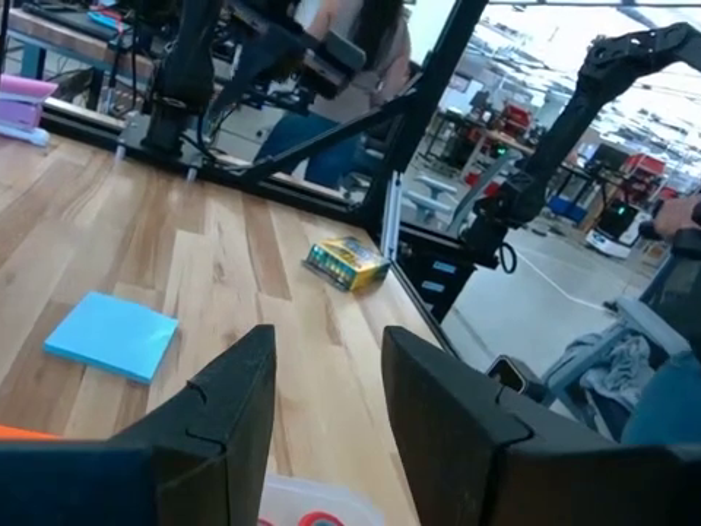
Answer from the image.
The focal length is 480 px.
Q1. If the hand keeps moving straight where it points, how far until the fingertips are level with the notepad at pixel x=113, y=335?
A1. 222 millimeters.

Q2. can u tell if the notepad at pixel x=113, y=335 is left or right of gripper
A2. Left.

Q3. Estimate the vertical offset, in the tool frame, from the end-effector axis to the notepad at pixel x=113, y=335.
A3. 115 millimeters down.

